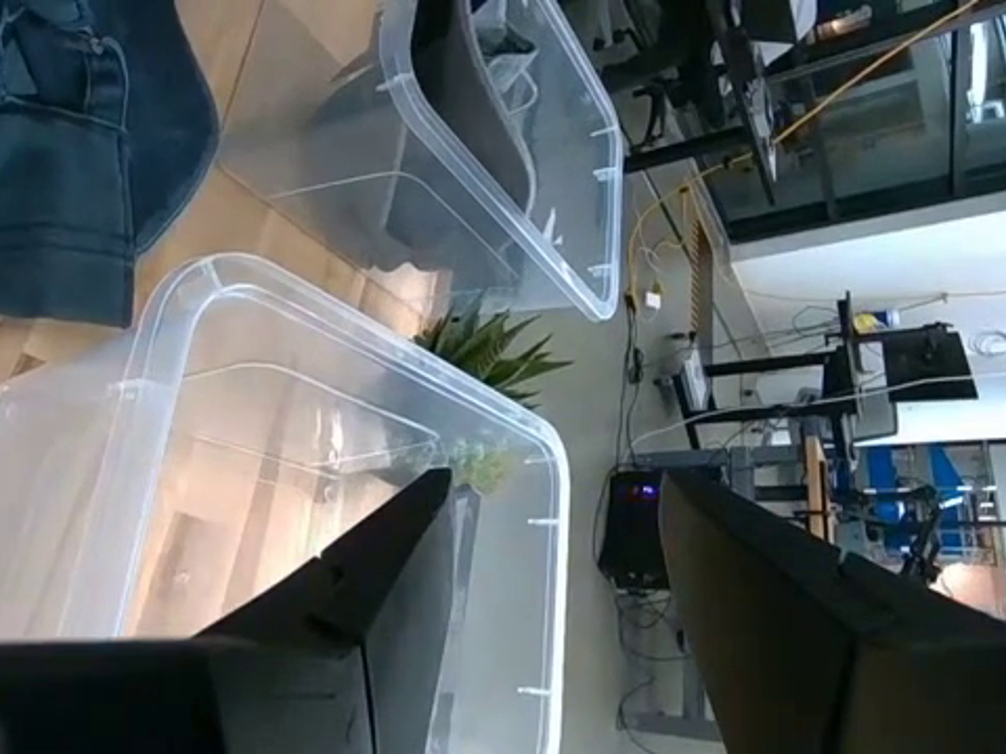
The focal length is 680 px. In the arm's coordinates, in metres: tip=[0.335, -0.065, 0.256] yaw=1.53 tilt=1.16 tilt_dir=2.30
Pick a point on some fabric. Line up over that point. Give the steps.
Fabric: pixel (19, 116)
Spot straight below the gripper: (129, 533)
Offset right in the image ≈ -0.011 m
Offset up in the image ≈ 0.176 m
Image right, in the arm's axes = (cos(yaw), sin(yaw)) = (cos(1.53), sin(1.53)) = (0.041, 0.999)
Image up, in the arm's axes = (-sin(yaw), cos(yaw)) = (-0.999, 0.041)
Move = offset right · image right + offset up · image up = -0.011 · (0.041, 0.999) + 0.176 · (-0.999, 0.041) = (-0.176, -0.004) m
Goal = tip + move = (0.335, -0.065) + (-0.176, -0.004) = (0.159, -0.069) m
Length of the move = √((-0.176)² + (-0.004)²) = 0.176 m
Already lined up (within 0.02 m)? 0.176 ≥ 0.02, so no
